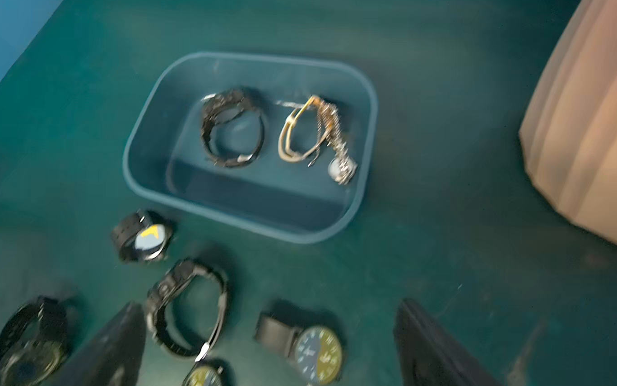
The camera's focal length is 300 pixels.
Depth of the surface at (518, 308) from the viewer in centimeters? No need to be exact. 28
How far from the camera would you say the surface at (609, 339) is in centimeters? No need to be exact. 27
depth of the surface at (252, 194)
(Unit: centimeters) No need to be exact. 33
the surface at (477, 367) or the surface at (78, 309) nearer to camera surface at (477, 367)
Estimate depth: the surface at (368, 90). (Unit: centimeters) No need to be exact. 28
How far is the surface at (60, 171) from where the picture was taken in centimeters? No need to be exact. 38
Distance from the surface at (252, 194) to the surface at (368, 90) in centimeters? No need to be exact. 15
